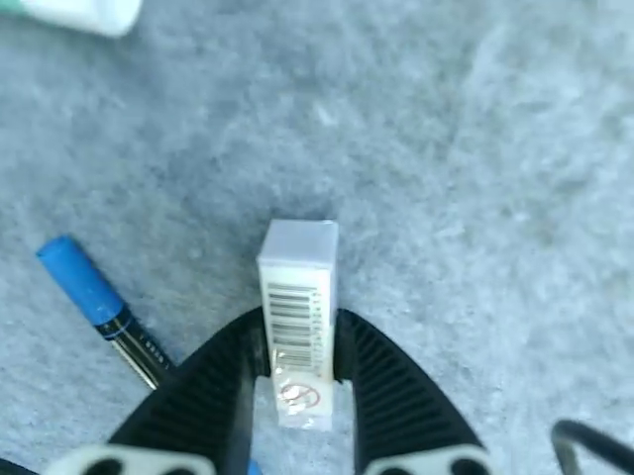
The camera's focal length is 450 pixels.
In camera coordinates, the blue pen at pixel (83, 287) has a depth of 12 cm.
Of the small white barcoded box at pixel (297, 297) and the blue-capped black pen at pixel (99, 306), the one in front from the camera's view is the small white barcoded box.
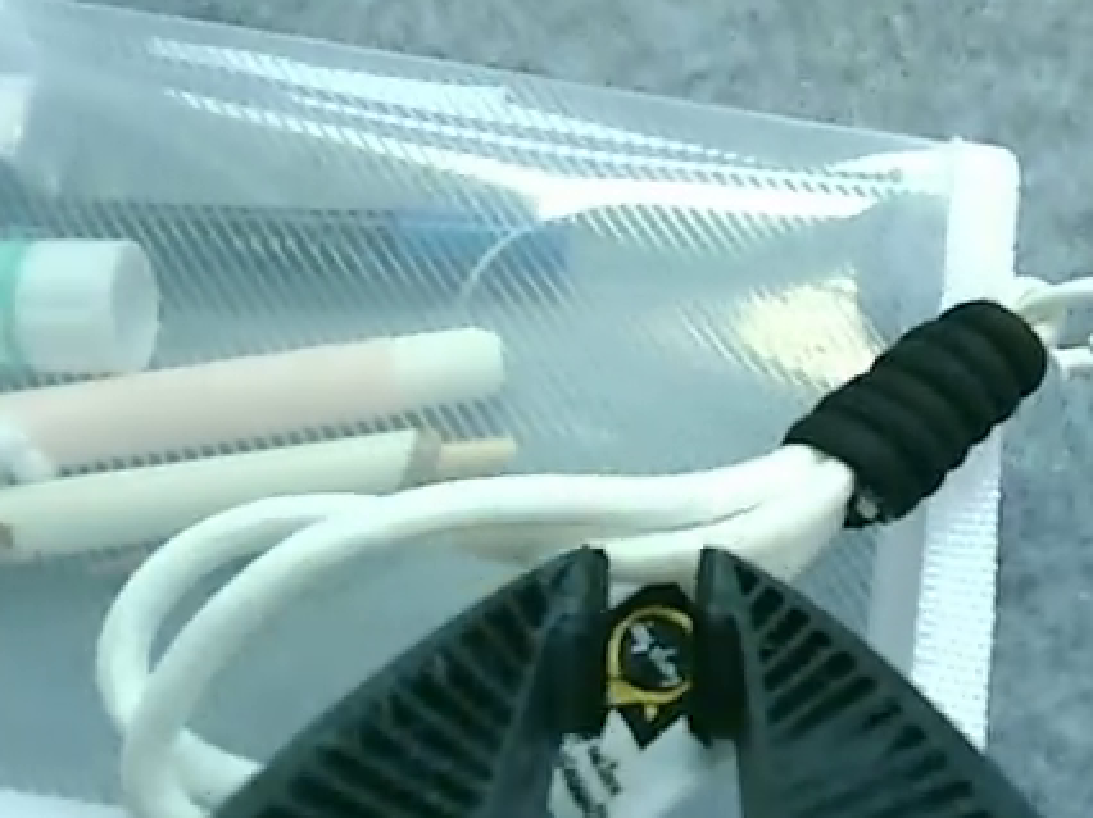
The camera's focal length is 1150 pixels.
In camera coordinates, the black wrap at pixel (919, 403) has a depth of 15 cm.
